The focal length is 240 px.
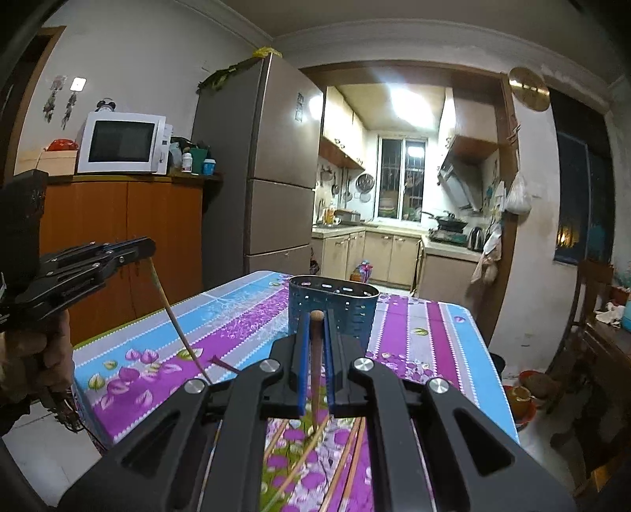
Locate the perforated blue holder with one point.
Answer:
(335,307)

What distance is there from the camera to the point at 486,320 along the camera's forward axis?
1.352 metres

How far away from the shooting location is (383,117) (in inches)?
109.76

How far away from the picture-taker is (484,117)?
4.059ft

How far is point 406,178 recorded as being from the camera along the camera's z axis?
341.5 cm

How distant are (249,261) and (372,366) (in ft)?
3.443

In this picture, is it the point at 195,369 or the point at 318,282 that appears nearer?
the point at 195,369

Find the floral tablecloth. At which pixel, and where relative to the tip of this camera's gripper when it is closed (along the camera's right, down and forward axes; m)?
(245, 315), offset (-0.174, 0.096, 0.427)

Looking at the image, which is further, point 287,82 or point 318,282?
point 287,82

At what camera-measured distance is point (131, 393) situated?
241 millimetres

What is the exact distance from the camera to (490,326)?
126.9 cm

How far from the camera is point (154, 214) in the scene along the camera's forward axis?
0.819m

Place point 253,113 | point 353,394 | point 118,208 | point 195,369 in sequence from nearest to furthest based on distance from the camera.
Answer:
point 353,394, point 195,369, point 118,208, point 253,113

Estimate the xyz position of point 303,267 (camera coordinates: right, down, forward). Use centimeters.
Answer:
(-8.0, 4.2, 149.5)

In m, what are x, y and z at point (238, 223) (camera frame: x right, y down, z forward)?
(-0.363, -0.172, 1.076)

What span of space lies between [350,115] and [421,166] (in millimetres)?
1449

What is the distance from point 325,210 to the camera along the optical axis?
10.464 feet

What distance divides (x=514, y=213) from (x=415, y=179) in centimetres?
253.1

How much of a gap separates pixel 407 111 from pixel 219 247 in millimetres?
2705
